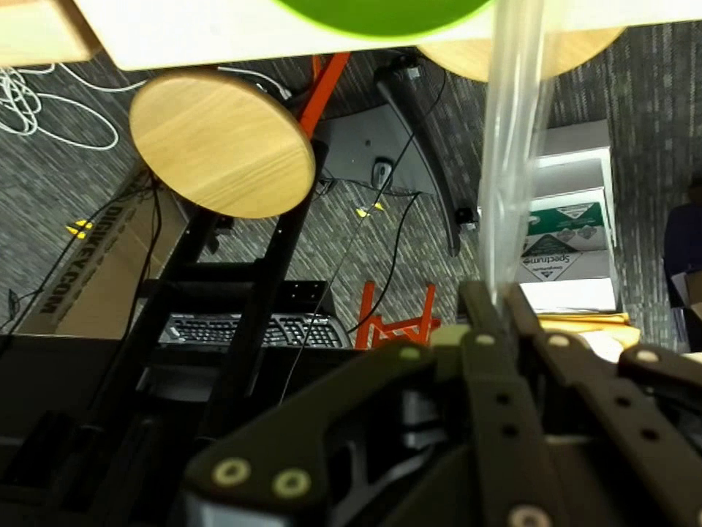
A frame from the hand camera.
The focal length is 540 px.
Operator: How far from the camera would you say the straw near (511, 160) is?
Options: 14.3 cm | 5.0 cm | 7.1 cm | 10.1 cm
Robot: 14.3 cm
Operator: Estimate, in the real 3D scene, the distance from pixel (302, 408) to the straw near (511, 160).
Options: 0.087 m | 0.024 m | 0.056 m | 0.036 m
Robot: 0.087 m
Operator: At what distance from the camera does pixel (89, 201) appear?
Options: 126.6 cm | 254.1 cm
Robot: 254.1 cm
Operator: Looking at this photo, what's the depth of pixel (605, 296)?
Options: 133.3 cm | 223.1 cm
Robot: 133.3 cm
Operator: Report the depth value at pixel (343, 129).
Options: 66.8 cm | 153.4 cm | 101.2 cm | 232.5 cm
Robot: 153.4 cm
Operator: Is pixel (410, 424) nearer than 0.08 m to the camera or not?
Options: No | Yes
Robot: No
